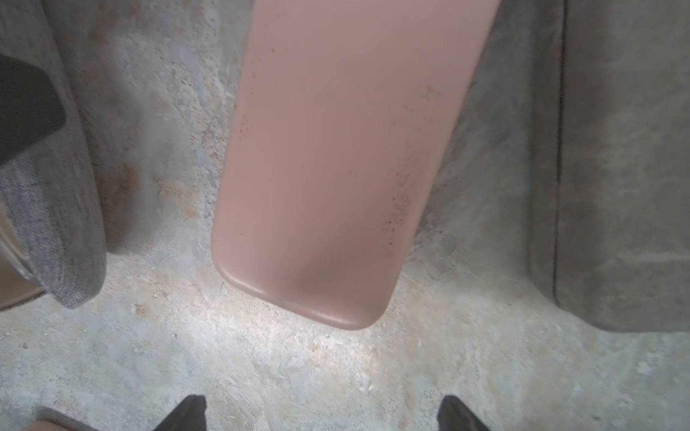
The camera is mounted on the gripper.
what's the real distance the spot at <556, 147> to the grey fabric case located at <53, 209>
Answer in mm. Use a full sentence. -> The vector from the spot at <556, 147> to the grey fabric case located at <53, 209> has a length of 167 mm.
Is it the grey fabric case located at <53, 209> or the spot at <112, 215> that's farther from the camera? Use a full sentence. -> Ranking the grey fabric case located at <53, 209> and the spot at <112, 215> by depth, the farther comes out as the spot at <112, 215>.
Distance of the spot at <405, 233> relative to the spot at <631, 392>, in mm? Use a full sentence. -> Between the spot at <631, 392> and the spot at <405, 233>, the distance is 121 mm.
